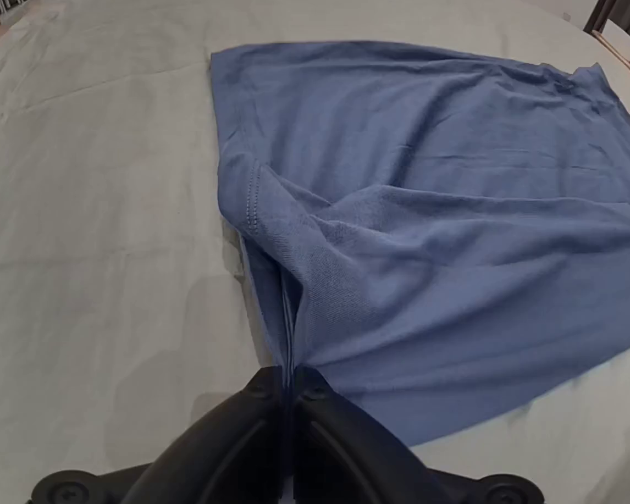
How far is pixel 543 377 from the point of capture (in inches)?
6.44

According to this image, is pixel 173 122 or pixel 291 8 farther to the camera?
pixel 291 8

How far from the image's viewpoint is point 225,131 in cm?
22.4

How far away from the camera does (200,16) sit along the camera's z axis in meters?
0.334

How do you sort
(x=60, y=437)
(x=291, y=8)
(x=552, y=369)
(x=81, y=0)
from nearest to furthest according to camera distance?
(x=60, y=437) < (x=552, y=369) < (x=291, y=8) < (x=81, y=0)

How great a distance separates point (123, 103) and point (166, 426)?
0.281 meters

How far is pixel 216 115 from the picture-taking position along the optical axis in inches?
9.19

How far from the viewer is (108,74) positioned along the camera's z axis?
0.264 meters

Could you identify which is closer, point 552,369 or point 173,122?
point 552,369

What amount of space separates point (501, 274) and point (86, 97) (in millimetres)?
410

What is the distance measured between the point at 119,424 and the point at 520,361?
243 millimetres

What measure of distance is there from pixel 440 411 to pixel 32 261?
288mm

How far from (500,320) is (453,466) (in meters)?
0.093

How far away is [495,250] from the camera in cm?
18.7

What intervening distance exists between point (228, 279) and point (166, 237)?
0.052 meters

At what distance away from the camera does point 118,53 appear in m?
0.286

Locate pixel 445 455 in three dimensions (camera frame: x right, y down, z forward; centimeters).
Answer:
(7.6, 11.6, 14.5)

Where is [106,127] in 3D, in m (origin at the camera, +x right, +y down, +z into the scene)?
(-0.187, -0.113, 0.225)

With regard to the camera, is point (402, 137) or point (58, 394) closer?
point (58, 394)

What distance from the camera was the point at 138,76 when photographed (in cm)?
26.1

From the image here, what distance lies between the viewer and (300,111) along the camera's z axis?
222 millimetres

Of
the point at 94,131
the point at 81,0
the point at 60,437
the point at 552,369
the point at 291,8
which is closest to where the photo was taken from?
the point at 60,437

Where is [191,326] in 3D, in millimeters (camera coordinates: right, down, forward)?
(-70, 43, 165)
